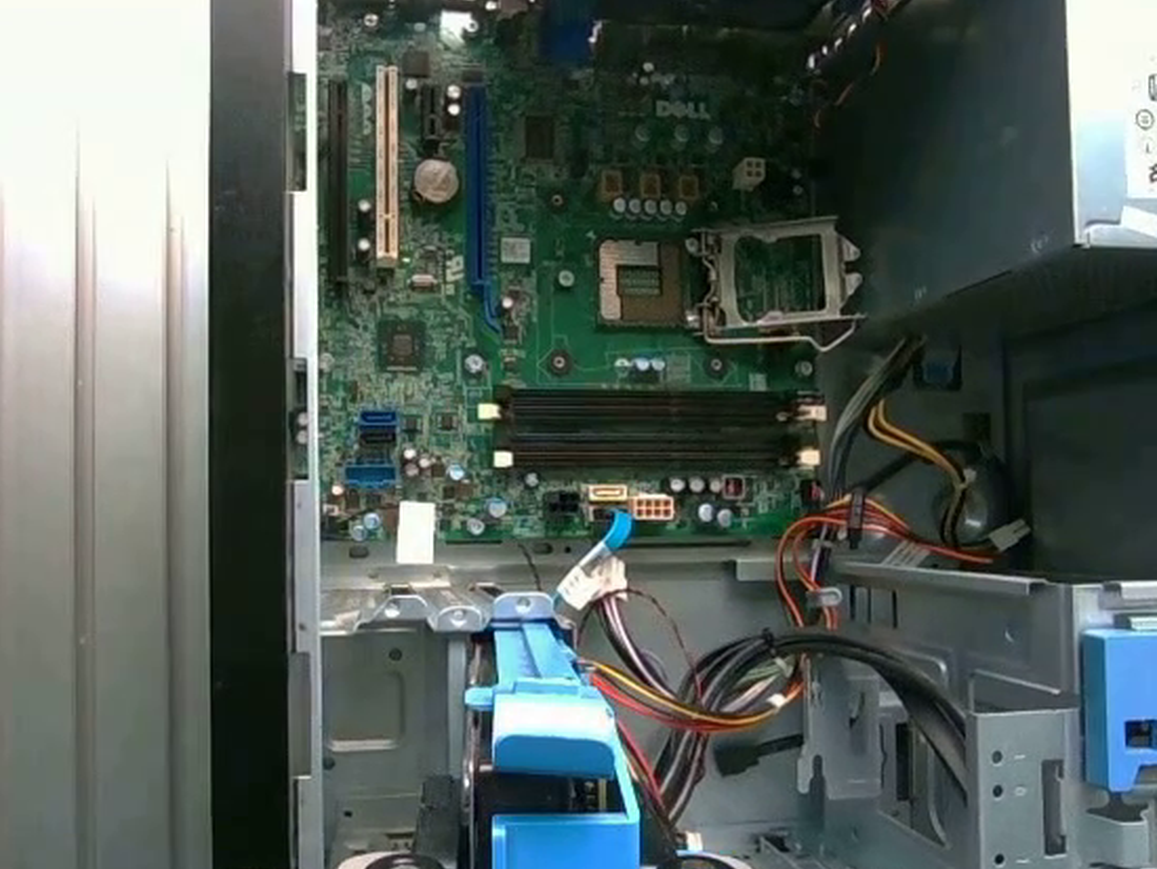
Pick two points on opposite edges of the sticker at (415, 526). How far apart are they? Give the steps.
Physical size: about 2.2 cm
Opposite edges: (414, 563), (417, 504)
Size in the image = sqrt((417 - 414)^2 + (563 - 504)^2) = 59 px
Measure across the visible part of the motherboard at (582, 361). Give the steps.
Physical size: about 22.6 cm
Opposite edges: (582, 43), (582, 535)
Size in the image = 535 - 43 = 492 px
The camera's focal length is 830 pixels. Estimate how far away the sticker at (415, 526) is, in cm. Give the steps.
Depth = focal length * physical size / size in the image = 830 * 2.2 / 59 = 30.9 cm
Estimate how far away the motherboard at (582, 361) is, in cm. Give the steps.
Depth = focal length * physical size / size in the image = 830 * 22.6 / 492 = 38.1 cm
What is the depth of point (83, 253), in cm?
37.2
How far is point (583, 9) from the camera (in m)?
0.353
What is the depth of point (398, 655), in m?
0.380
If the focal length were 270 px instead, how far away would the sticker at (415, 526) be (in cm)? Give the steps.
Depth = focal length * physical size / size in the image = 270 * 2.2 / 59 = 10.1 cm
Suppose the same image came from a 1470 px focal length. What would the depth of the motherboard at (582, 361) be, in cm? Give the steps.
Depth = focal length * physical size / size in the image = 1470 * 22.6 / 492 = 67.5 cm
